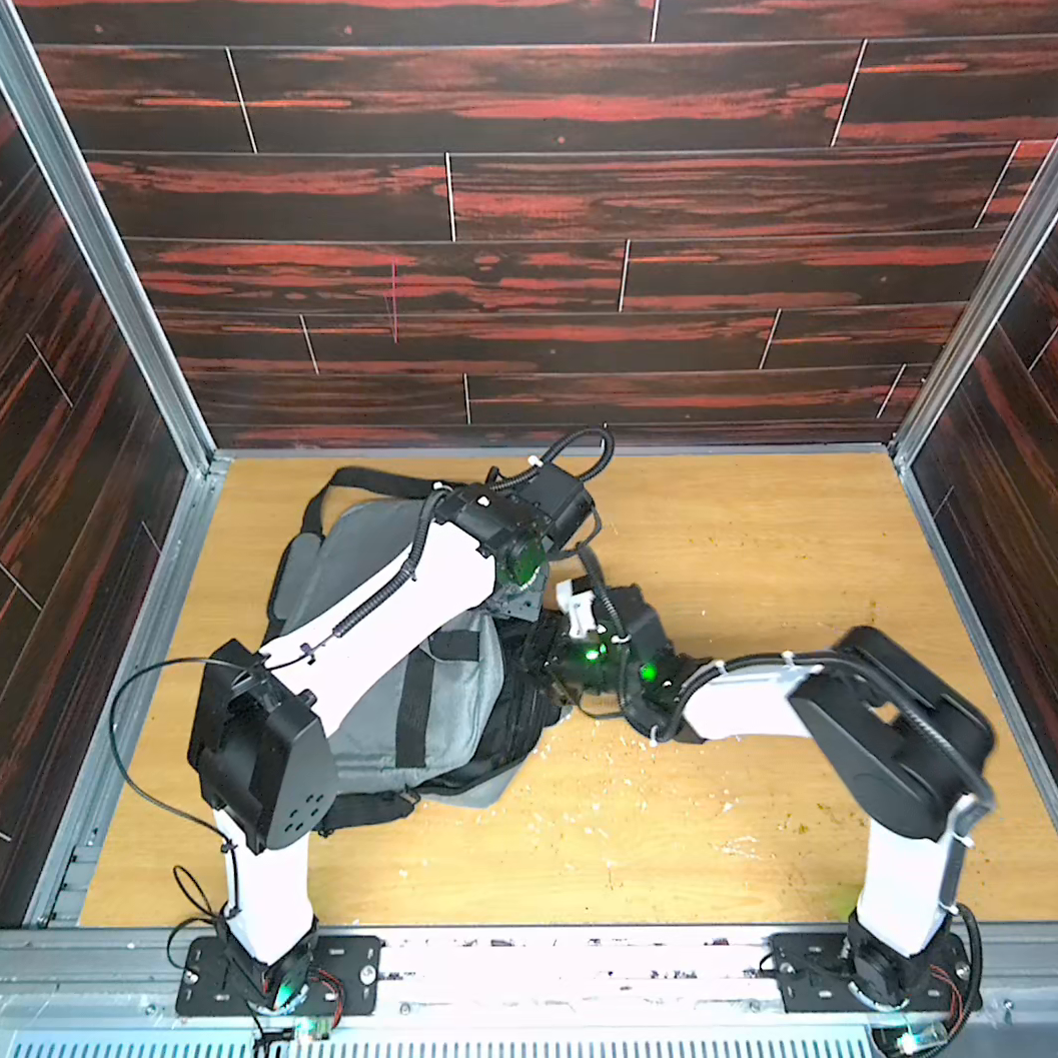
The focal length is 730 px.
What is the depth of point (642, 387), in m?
1.151
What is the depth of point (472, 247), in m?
0.954
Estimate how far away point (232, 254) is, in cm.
97.5
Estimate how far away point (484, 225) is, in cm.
93.2
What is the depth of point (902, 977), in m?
0.645
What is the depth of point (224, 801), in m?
0.502
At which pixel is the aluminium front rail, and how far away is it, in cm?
(582, 993), 73.9 cm
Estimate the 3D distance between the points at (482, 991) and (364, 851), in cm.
19.3
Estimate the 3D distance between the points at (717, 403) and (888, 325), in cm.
26.1
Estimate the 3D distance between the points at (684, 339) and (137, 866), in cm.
96.9
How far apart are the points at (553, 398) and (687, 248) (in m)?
0.308
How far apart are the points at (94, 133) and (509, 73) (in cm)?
48.8
